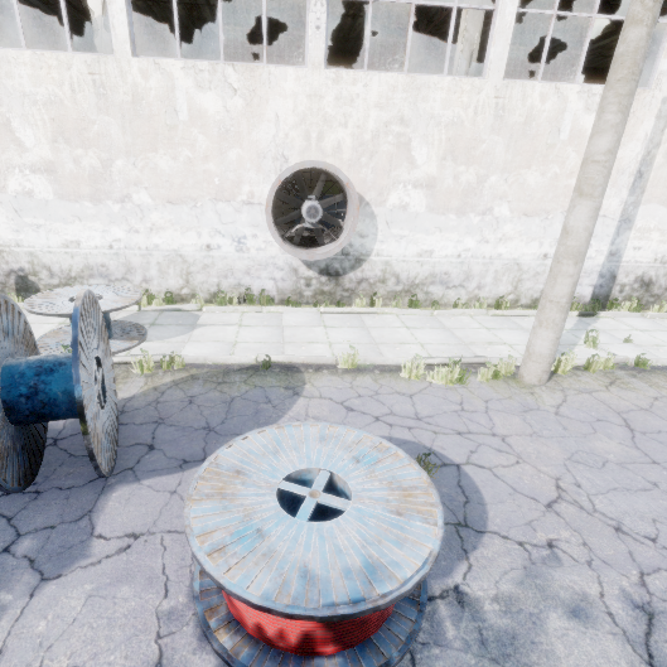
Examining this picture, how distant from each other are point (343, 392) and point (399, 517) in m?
3.64

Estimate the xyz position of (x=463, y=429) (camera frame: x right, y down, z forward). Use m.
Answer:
(1.88, 1.41, 5.92)

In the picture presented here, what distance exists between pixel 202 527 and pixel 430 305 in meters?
9.77

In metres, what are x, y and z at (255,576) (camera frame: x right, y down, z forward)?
(-0.51, 1.59, 2.51)

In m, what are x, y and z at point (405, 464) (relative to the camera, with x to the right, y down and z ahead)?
(0.66, 1.22, 3.70)

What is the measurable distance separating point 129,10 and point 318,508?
1045cm

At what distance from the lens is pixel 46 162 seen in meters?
9.12

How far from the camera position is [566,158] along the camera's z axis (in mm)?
10670

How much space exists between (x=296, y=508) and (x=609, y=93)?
683 cm

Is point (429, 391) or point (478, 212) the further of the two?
point (478, 212)

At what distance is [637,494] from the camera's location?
488 centimetres

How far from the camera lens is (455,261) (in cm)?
1126

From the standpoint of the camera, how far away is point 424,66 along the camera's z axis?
2586 centimetres

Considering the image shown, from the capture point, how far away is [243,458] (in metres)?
3.61

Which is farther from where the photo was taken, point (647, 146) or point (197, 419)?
point (647, 146)

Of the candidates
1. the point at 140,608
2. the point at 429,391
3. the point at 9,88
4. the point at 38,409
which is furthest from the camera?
the point at 9,88

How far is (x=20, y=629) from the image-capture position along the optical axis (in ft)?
9.30

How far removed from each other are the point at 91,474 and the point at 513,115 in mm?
11291

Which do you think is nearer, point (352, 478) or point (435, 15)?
point (352, 478)

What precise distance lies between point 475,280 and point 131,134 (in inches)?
367

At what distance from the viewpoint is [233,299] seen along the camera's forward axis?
10.7 metres

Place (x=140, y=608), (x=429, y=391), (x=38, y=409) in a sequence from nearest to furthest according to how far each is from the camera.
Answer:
(x=140, y=608), (x=38, y=409), (x=429, y=391)

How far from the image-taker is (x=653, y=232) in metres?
11.7
